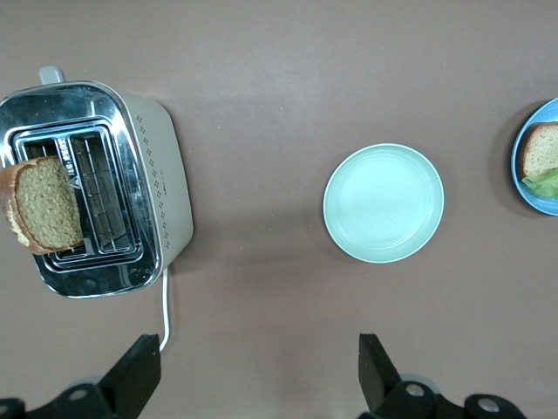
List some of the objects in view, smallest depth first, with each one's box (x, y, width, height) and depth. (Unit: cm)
bread slice: [0, 156, 84, 98], 36.0 cm
silver toaster: [0, 67, 194, 231], 37.2 cm
bread slice: [518, 122, 40, 56], 54.1 cm
blue plate: [323, 144, 121, 119], 57.1 cm

